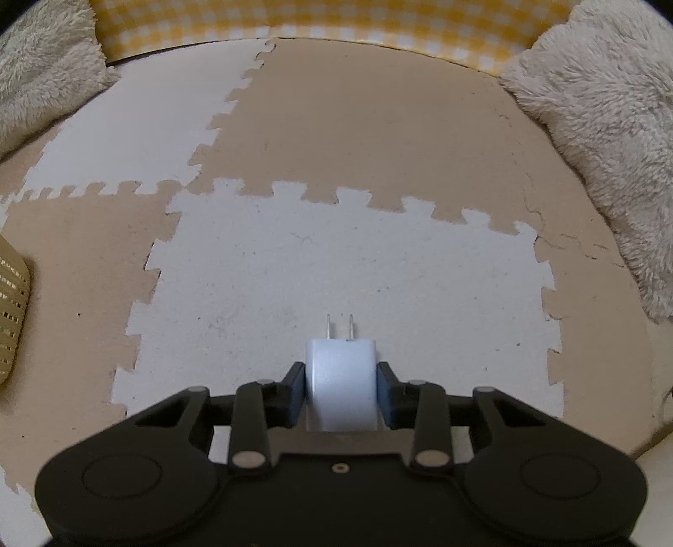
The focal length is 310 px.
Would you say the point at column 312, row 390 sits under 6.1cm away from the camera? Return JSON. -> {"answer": false}
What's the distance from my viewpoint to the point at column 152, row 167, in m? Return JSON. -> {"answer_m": 0.223}
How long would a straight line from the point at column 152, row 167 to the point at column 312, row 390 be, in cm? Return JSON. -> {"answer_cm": 23.7}
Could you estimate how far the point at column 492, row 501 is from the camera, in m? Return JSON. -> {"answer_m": 0.041}
